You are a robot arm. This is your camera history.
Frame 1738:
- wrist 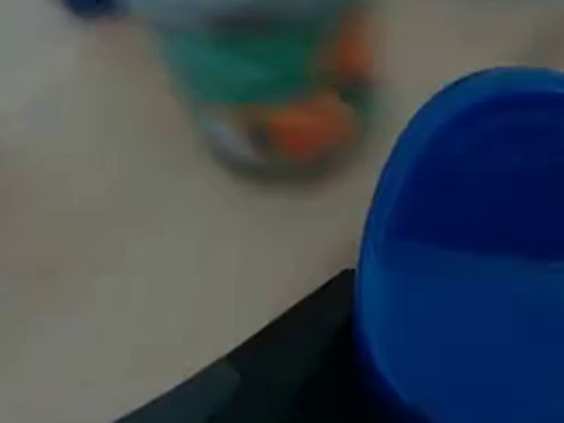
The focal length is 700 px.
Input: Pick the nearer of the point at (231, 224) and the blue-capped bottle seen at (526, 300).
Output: The blue-capped bottle seen at (526, 300).
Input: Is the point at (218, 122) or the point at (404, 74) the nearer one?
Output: The point at (218, 122).
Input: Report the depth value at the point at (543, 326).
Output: Around 7.4 cm.
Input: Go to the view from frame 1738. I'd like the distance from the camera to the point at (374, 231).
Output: Around 8.2 cm.
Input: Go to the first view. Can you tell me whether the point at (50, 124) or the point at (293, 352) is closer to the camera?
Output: The point at (293, 352).
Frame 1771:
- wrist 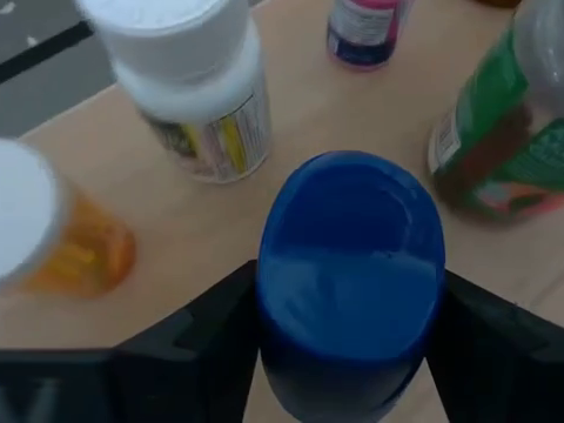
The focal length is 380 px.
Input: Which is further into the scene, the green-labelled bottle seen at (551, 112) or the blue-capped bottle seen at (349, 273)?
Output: The green-labelled bottle.
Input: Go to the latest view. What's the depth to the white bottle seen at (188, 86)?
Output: Around 11.7 cm.
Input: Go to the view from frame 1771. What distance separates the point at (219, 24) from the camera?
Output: Around 10.5 cm.
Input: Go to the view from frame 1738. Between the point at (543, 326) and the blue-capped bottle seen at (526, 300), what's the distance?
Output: Around 0.3 cm.
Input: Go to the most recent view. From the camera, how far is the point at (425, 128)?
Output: Around 18.9 cm.
